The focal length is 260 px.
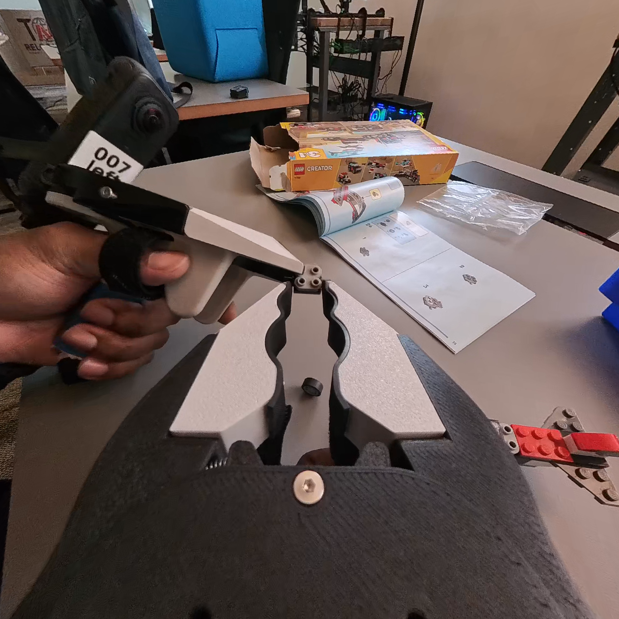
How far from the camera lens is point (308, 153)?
0.382 metres

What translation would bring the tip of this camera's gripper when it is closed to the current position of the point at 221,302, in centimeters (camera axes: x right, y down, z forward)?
(-5.7, 1.0, 1.9)

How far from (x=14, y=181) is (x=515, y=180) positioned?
6.061 feet

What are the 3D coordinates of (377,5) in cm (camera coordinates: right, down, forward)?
(65.2, -293.1, 250.8)

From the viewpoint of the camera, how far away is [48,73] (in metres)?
4.839

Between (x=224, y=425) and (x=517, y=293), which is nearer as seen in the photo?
(x=224, y=425)

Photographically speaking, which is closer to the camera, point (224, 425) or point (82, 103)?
point (224, 425)

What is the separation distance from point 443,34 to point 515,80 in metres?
0.777

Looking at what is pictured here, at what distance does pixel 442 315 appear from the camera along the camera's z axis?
238 millimetres

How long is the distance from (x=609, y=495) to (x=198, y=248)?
0.241m

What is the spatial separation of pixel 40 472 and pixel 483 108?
10.273 feet

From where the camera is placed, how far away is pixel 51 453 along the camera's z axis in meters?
0.161

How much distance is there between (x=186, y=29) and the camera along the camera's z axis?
1.000m

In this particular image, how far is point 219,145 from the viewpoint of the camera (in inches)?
39.08

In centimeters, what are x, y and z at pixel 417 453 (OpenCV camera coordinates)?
(2.5, 3.4, 6.0)

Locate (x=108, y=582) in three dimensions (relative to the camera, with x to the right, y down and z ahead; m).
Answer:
(-0.030, 0.041, 0.039)

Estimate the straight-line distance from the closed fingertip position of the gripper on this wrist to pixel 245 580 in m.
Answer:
0.127

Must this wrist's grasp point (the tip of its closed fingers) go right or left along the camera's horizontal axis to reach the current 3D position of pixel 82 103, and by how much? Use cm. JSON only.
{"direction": "left", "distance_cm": 13.9}

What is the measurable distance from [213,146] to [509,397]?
1162 mm

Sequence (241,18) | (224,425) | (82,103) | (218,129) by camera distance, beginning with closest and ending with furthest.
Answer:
(224,425), (82,103), (218,129), (241,18)

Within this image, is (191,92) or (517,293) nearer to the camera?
(517,293)

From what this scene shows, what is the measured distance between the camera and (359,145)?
0.408 m

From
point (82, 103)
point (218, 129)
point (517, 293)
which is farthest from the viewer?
point (218, 129)

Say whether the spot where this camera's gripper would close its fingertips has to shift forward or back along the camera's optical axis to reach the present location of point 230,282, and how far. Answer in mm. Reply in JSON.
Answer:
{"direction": "forward", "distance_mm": 19}

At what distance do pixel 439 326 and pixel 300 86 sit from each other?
13.488 feet

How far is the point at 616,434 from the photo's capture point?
172 mm

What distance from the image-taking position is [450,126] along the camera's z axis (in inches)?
95.80
